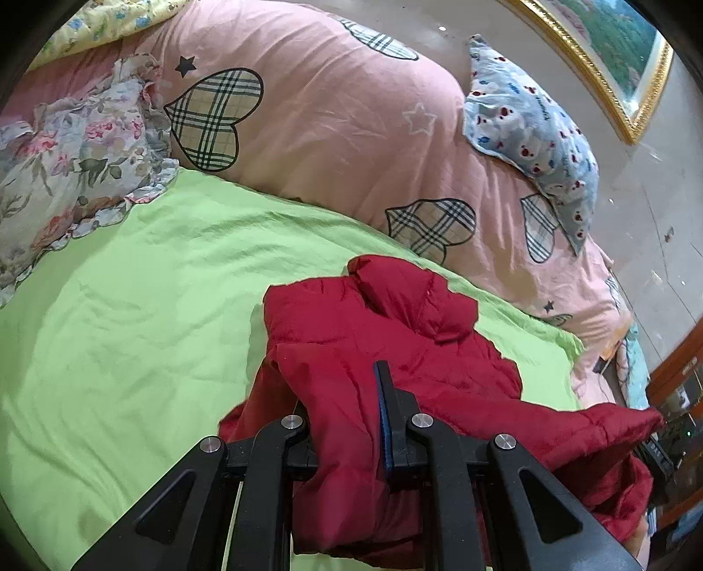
The green sheet @ 132,308 or the point at 285,279, farther from camera?
Answer:
The point at 285,279 is the farther one.
Between the point at 241,186 and the point at 334,485, which is further from where the shot was taken?
Answer:
Farther: the point at 241,186
farther from camera: the point at 569,326 than the point at 170,437?
Answer:
yes
I'm wondering how far the green sheet @ 132,308 is from the point at 241,186. Give it in metres.
Answer:
It comes to 0.303 m.
How much distance separates the camera from the point at 397,252 in metres?
Answer:
0.553 m, roughly.
What's the distance from my viewpoint to the point at 533,363 in metres?
Answer:
Roughly 0.606 m from the viewpoint.
Using depth, how far is the point at 533,363 from the point at 334,485 in metres?
Answer:
Looks like 0.733 m.
